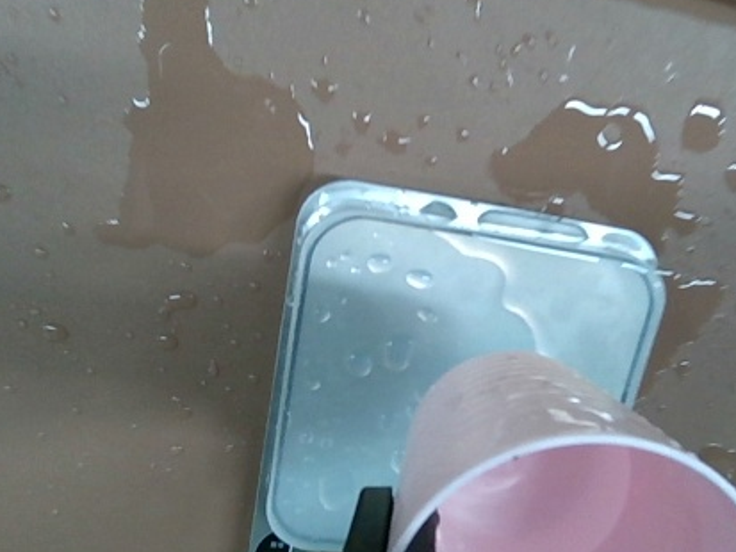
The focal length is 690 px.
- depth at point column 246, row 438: 314mm
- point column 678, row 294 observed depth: 300mm
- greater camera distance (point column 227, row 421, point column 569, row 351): point column 227, row 421
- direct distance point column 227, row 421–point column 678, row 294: 210mm
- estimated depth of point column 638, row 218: 289mm
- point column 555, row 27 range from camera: 265mm
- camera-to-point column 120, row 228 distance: 284mm
